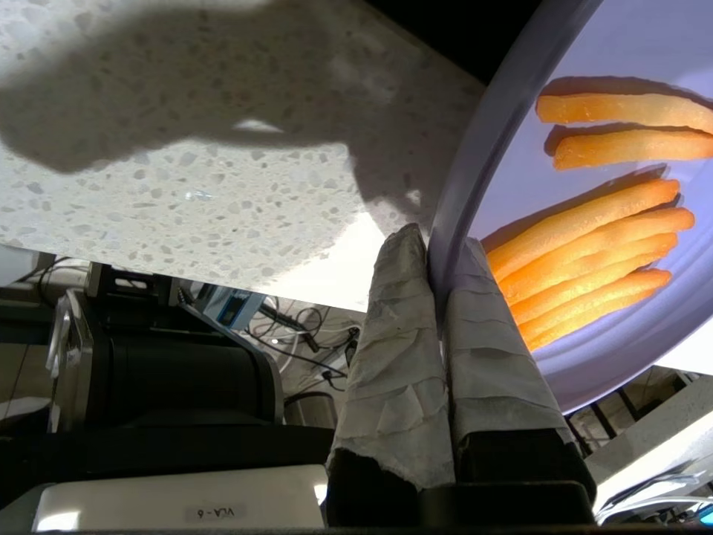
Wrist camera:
Operator: What depth does the camera see the fries seen at column 592, row 244 at? I need it in cm. Number only.
Robot: 16.5
Operator: Can you tell how far the point at column 448, row 148 is from the camera? I need it in cm. Number only.
Robot: 15.5
Operator: Is the point at column 24, row 377 more than 200 cm from where the picture was taken? True or false?
Robot: false
Operator: i need the depth for the point at column 275, row 273
I need it in cm. Number only.
Robot: 17.0
Operator: What distance separates the point at column 608, row 188 from the camera? I need it in cm. Number only.
Robot: 16.0
Operator: How long would a straight line from the fries seen at column 592, row 244 to the point at column 608, row 188 be? I need it in cm. Number only.
Robot: 2.0
Operator: How far is the point at column 215, row 146 from where the picture was taken? I need it in cm. Number only.
Robot: 13.2
